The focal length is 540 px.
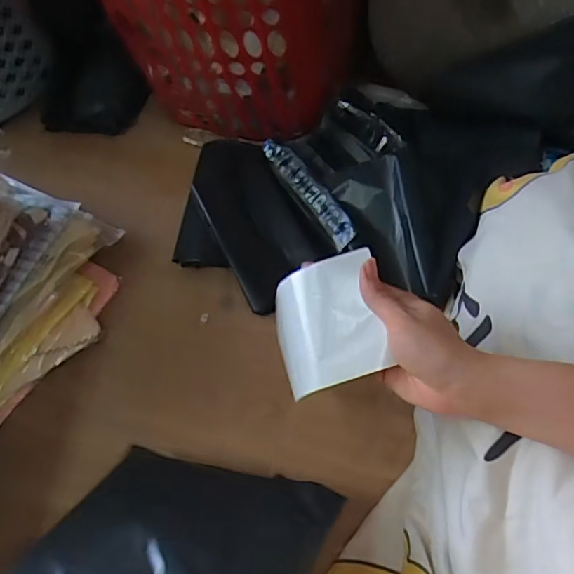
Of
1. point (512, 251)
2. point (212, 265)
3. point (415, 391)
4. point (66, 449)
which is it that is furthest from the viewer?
point (212, 265)

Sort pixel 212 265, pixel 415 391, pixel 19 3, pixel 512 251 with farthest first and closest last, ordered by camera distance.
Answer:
pixel 19 3 > pixel 212 265 > pixel 512 251 > pixel 415 391

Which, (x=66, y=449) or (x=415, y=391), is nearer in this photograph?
(x=415, y=391)

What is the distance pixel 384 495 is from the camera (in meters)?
0.543

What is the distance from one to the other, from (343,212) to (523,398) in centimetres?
37.4

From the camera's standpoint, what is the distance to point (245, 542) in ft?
1.345

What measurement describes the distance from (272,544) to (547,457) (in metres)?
0.222

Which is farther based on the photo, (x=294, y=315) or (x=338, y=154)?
(x=338, y=154)

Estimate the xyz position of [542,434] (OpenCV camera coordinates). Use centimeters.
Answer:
(18.2, 10.5, 36.2)

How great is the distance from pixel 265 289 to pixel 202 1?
1.059 feet

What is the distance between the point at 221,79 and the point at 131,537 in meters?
0.543

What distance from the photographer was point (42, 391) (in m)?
0.656

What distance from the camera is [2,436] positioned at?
62.7 cm

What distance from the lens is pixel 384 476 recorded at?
21.71 inches

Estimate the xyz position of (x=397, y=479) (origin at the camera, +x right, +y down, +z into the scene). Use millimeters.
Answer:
(117, 203, 548)

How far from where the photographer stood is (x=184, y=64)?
71.3cm

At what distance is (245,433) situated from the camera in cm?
59.8

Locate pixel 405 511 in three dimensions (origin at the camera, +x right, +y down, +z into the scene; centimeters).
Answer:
(11.9, 22.5, 51.8)

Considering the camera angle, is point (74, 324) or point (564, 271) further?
point (74, 324)

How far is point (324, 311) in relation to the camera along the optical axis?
439mm

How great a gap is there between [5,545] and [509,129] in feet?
2.427

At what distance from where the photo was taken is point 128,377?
0.658m

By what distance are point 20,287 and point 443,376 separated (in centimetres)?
50.4
